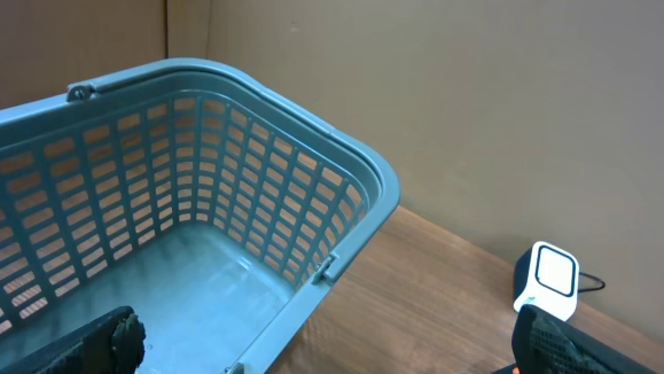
Can you tell how far the spot at pixel [81, 204] is from the camera? (in cm) 38.8
Quick one: depth of the spot at pixel [212, 14]? (in cm) 75.7
depth from camera for the spot at pixel [119, 298]
(in cm) 45.4
Estimate the camera's range to the spot at pixel [215, 56]. (in cm) 80.7
